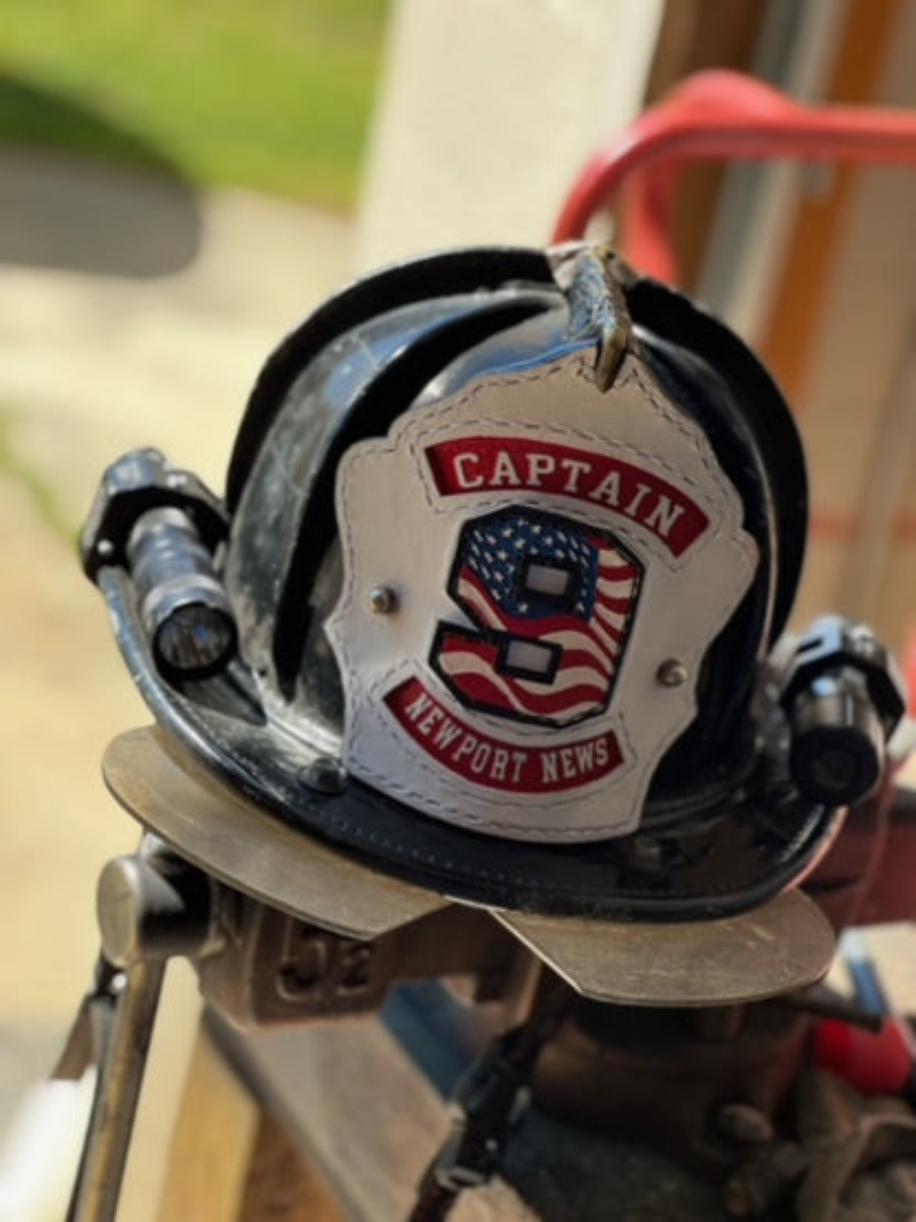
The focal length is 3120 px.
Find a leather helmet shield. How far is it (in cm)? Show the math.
Position in the image: (531, 597)
Endpoints: (465, 826), (593, 351)
Span in pixels = sqrt((593 - 465)**2 + (826 - 351)**2) = 492 px
Physical span ~ 15.9 cm
Depth = focal length * physical span / span in pixels = 3120 * 15.9 / 492 = 100.8 cm
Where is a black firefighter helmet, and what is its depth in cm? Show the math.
Position in the image: (494, 588)
Endpoints: (131, 456), (831, 806)
Span in pixels = sqrt((831 - 131)**2 + (806 - 456)**2) = 783 px
Physical span ~ 25.7 cm
Depth = focal length * physical span / span in pixels = 3120 * 25.7 / 783 = 102.4 cm
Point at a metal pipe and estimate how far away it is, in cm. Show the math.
Position in the image: (117, 1093)
Endpoints: (89, 1220), (144, 961)
Span in pixels = sqrt((144 - 89)**2 + (1220 - 961)**2) = 265 px
Physical span ~ 9.2 cm
Depth = focal length * physical span / span in pixels = 3120 * 9.2 / 265 = 108.3 cm
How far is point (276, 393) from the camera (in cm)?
109.3
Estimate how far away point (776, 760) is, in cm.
109.3
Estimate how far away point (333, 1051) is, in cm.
123.0
